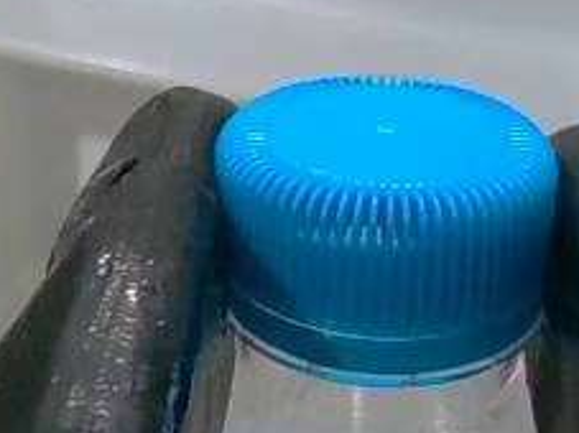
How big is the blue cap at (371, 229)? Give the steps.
Physical span ≈ 2.6 cm
Endpoints: (228, 229), (549, 229)
Span in pixels = 549 - 228 = 321 px
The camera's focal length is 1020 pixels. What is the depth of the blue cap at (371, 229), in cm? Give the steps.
Distance from the camera = focal length × physical span / span in pixels = 1020 × 2.6 / 321 = 8.3 cm
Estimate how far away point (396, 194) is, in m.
0.08
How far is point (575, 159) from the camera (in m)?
0.09
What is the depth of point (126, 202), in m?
0.08
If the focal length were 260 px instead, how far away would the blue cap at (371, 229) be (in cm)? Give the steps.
Distance from the camera = focal length × physical span / span in pixels = 260 × 2.6 / 321 = 2.1 cm
